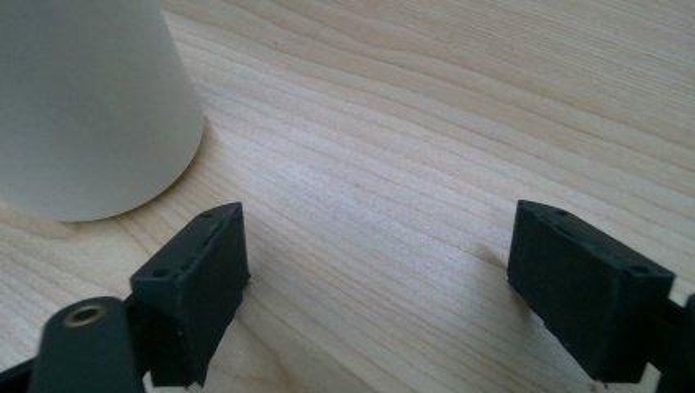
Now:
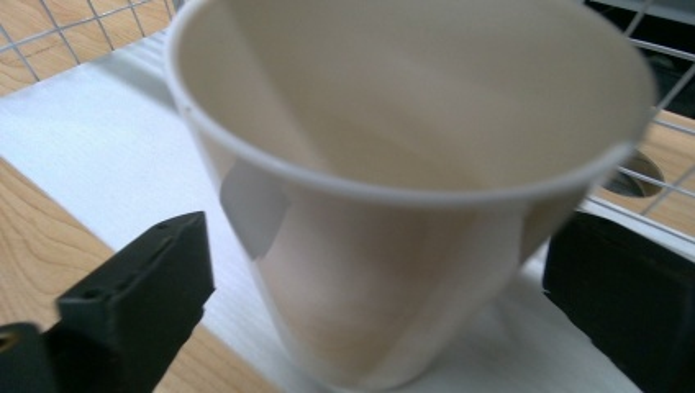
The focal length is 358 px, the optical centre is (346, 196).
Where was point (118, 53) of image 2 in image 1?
out of view
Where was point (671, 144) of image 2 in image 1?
out of view
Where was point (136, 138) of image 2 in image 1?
out of view
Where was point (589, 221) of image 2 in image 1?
on the gripper
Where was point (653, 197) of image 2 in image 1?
out of view
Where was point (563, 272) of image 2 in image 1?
on the gripper
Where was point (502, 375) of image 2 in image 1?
out of view
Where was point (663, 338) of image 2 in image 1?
on the gripper
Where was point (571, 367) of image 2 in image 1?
out of view
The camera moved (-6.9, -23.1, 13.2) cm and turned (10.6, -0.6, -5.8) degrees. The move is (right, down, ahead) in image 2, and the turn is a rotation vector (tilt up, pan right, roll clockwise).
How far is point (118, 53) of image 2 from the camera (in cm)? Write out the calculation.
Same point in image 1: out of view, so can't triangulate
Depth by eye ≈ 24.7 cm
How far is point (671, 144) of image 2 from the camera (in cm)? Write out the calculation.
Same point in image 1: out of view, so can't triangulate
Depth by eye ≈ 22.6 cm
